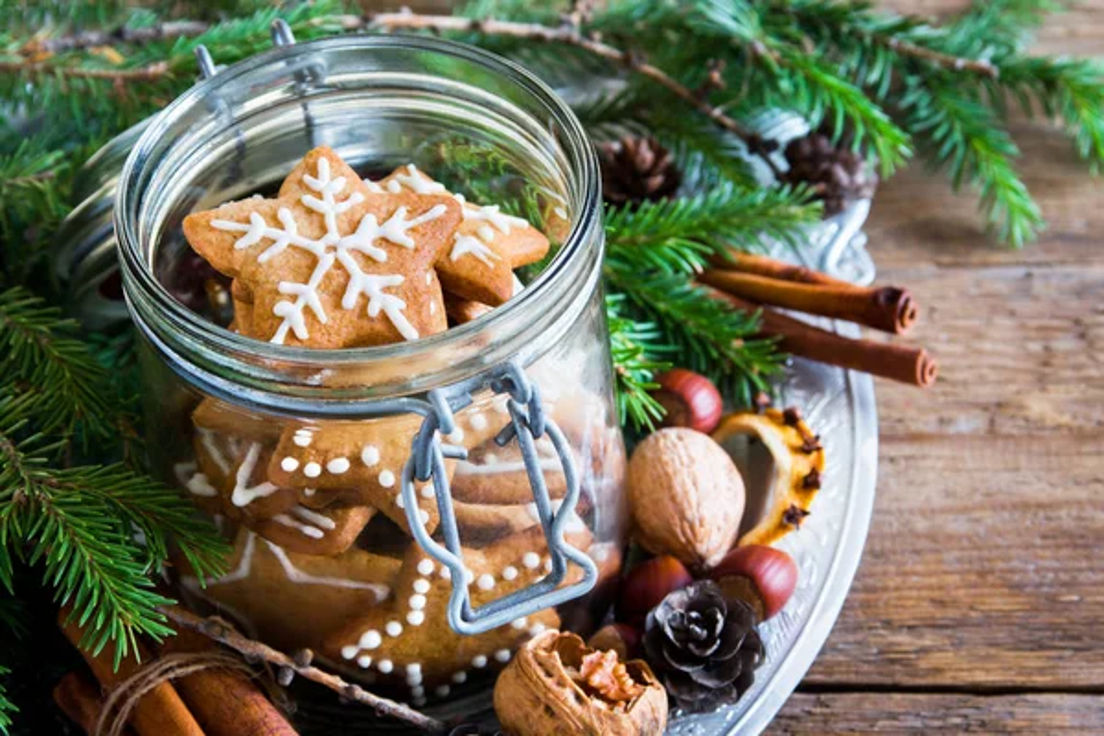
The physical width of the gingerbread star cookie at pixel 332,258 comes out to 6.3 cm.
From the lens, the white icing snowflake at pixel 333,254 is about 52.7 cm away.
To grasp the white icing snowflake at pixel 333,254, the gripper must open about 5.0 cm.
